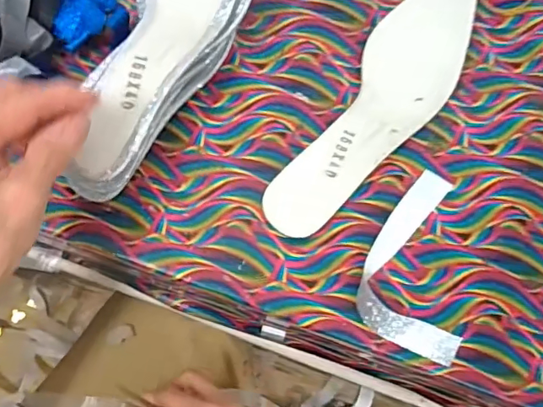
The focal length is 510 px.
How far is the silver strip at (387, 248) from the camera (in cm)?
38.7
